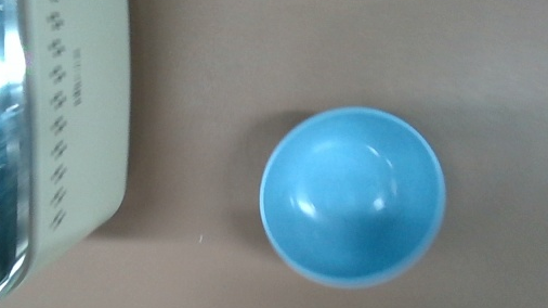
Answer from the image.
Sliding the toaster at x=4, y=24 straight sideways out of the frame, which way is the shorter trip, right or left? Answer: left
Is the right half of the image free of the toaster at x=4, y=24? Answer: yes
